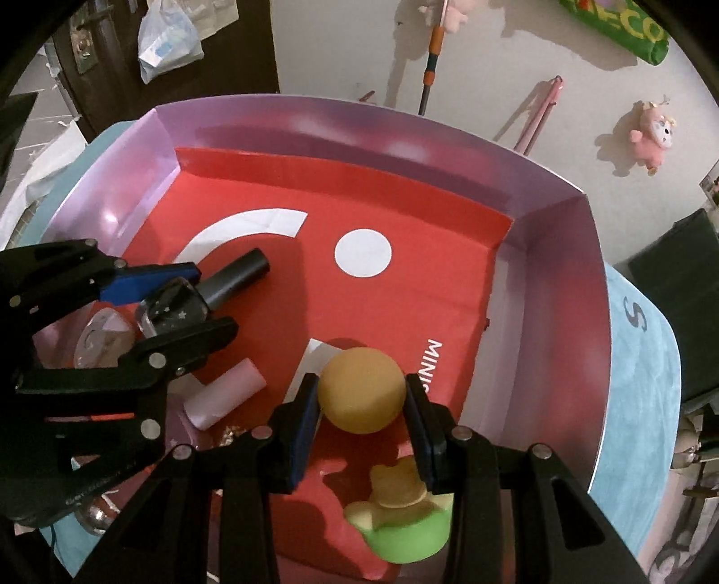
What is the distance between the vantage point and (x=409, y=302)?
0.145m

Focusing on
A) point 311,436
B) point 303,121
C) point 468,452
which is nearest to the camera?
point 468,452

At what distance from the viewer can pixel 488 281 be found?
0.485 feet

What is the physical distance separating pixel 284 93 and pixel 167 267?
1321 millimetres

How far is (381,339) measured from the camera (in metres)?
0.139

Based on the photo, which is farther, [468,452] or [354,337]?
[354,337]

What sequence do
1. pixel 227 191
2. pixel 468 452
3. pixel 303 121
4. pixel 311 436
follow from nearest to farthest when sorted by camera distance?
1. pixel 468 452
2. pixel 311 436
3. pixel 303 121
4. pixel 227 191

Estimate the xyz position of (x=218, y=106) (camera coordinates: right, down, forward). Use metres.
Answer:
(-0.097, -0.139, 0.130)

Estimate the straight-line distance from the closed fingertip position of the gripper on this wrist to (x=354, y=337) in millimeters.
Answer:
26

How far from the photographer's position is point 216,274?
12.9 centimetres

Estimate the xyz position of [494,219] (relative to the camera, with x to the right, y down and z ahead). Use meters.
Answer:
(0.077, -0.053, 0.139)

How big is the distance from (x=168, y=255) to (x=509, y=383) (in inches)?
9.02

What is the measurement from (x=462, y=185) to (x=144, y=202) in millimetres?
240

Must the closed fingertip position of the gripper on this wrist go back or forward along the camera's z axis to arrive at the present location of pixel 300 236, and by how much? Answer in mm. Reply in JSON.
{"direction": "forward", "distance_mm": 31}

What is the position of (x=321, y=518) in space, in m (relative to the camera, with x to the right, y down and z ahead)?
(-0.019, 0.100, 0.105)

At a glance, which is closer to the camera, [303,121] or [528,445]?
[528,445]

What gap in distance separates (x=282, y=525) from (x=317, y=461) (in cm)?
4.1

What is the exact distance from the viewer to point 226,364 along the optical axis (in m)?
0.132

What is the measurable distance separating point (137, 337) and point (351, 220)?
154 millimetres

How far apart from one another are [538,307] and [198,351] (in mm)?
171

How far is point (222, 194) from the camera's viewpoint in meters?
0.171

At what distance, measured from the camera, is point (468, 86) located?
0.641 meters

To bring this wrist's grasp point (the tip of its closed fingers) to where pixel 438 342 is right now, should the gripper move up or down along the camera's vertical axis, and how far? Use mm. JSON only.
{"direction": "up", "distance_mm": 20}

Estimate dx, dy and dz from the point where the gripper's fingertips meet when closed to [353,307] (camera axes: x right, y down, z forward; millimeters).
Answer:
(-5, -39, 15)

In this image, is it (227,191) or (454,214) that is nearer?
(454,214)

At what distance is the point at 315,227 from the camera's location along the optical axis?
0.162 meters

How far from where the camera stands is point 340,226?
0.529 ft
